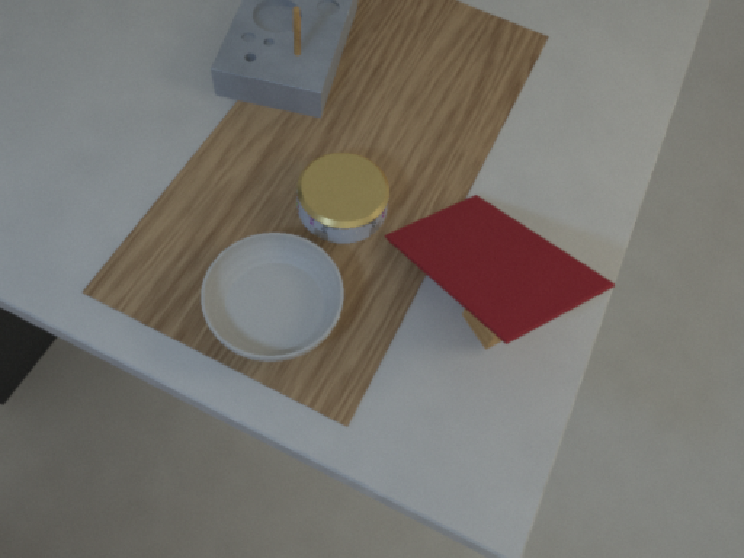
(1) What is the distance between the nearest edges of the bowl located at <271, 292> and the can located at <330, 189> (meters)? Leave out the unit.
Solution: 0.022
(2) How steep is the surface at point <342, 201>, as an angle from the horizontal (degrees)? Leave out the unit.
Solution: 0
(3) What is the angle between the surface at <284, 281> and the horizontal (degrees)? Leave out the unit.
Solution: 0
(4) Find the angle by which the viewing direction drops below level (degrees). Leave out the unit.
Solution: 61
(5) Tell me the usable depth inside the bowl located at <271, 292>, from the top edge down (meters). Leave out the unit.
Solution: 0.024
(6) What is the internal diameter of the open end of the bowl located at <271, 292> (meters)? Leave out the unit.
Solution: 0.113
